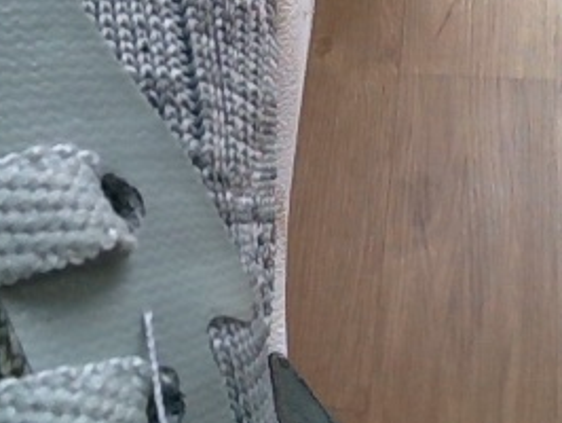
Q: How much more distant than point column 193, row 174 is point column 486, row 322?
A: 17.1 inches
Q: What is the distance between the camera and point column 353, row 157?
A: 22.5 inches
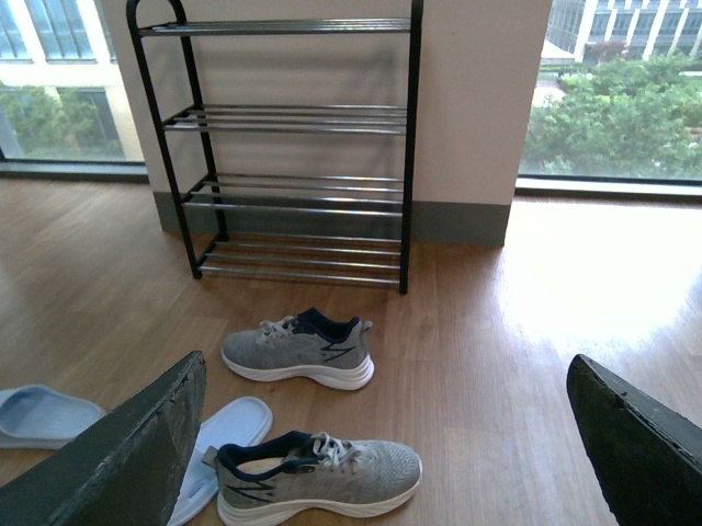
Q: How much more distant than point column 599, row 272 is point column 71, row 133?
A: 25.4 inches
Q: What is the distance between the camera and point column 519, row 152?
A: 38.8 inches
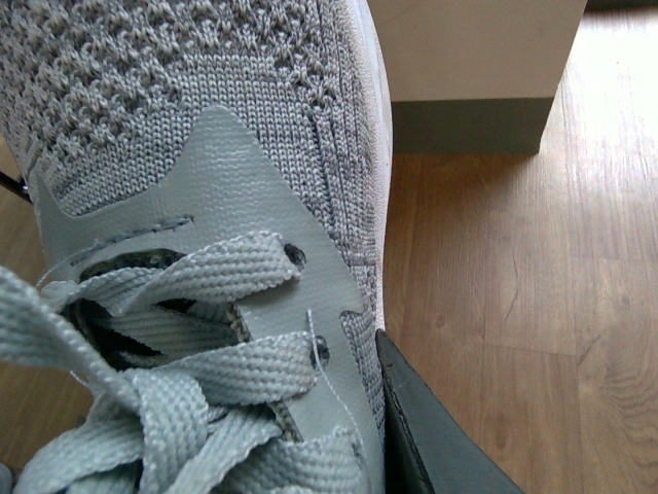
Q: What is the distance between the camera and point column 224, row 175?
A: 2.8 inches
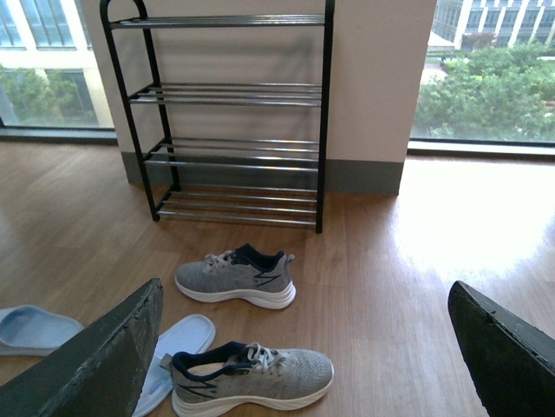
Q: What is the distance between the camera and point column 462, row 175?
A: 50.1 inches
